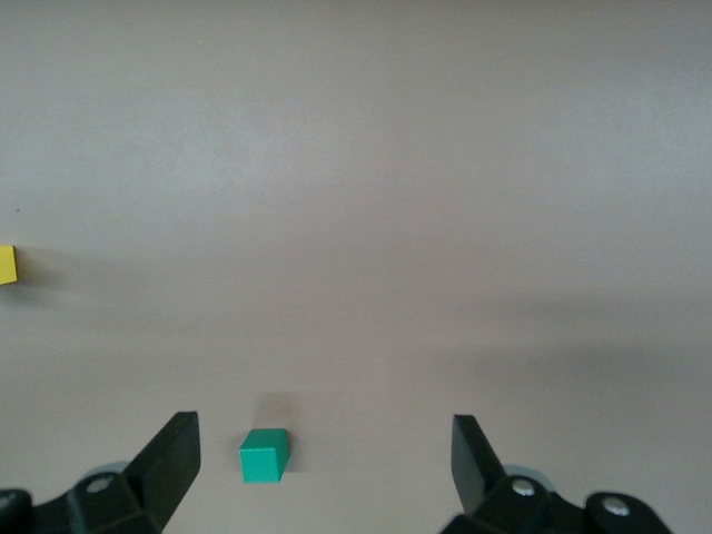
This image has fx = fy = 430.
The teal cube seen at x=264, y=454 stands 0.052 metres high.
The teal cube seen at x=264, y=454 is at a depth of 0.541 metres.
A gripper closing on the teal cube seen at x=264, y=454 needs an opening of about 0.065 metres.
